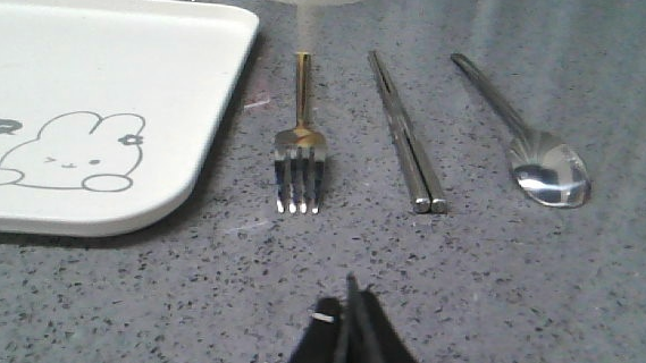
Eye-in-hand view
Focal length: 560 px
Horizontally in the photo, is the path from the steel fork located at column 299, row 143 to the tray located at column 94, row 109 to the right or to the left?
left
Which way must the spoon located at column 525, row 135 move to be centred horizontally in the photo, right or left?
left
